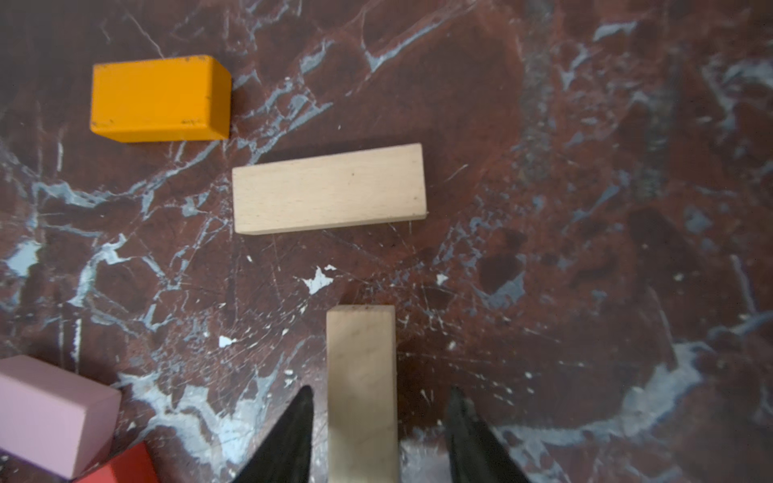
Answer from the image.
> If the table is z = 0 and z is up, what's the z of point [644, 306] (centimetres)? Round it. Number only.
0
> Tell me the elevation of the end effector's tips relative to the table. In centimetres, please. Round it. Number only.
2
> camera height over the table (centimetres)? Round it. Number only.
11
